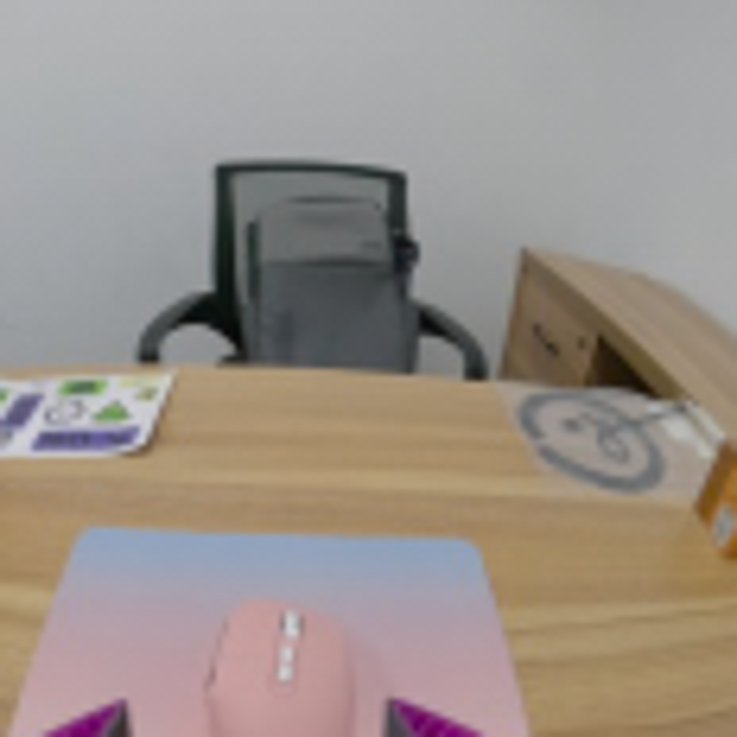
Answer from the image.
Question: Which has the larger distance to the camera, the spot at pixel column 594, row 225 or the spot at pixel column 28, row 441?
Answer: the spot at pixel column 594, row 225

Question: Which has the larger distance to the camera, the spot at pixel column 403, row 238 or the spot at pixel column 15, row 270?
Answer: the spot at pixel column 15, row 270

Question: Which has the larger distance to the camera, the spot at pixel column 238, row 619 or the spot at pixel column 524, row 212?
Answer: the spot at pixel column 524, row 212

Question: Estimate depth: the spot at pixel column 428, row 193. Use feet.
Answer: about 5.3 feet

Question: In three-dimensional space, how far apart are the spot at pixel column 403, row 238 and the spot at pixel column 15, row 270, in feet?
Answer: about 4.0 feet

